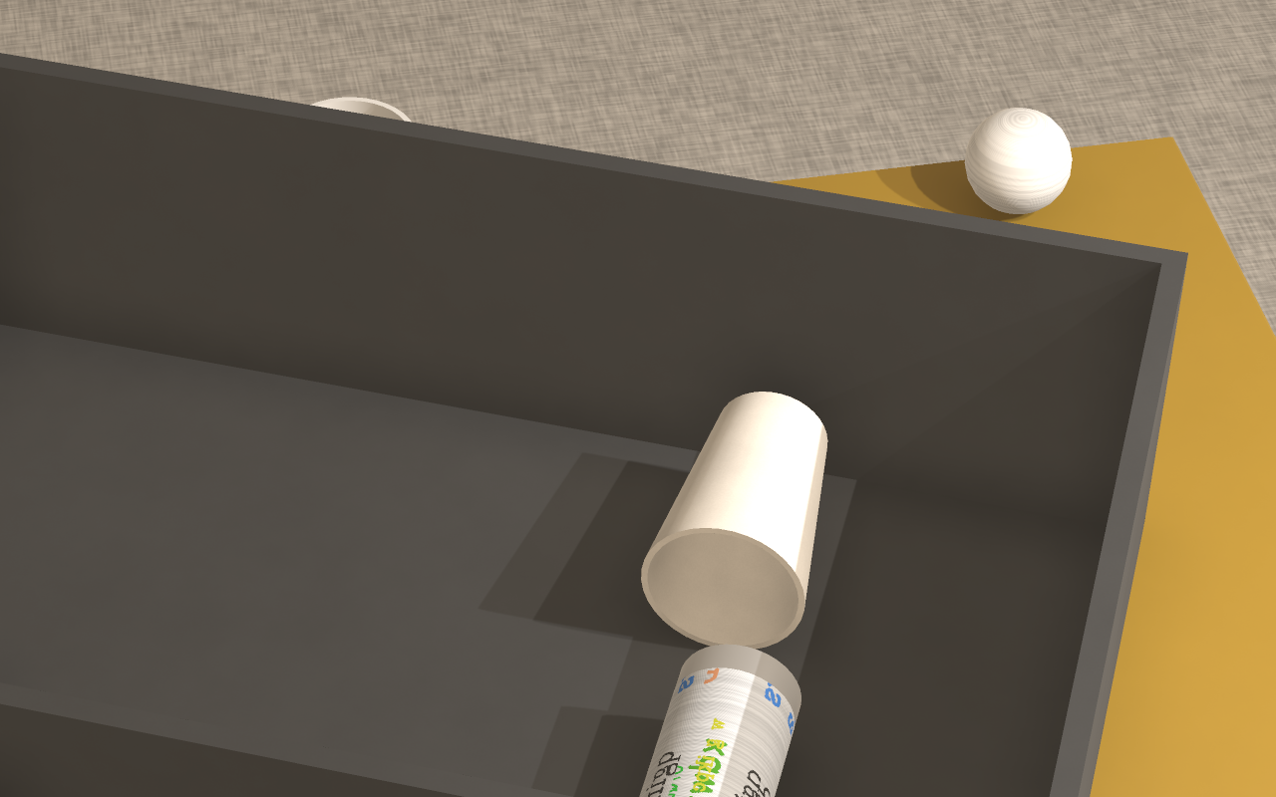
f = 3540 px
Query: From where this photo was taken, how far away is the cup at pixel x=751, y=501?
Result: Maybe 1.61m.
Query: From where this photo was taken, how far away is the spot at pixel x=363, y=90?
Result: Maybe 3.21m.
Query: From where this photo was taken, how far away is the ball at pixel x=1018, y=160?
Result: Maybe 1.86m.
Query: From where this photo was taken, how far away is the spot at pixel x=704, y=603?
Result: Maybe 1.66m.
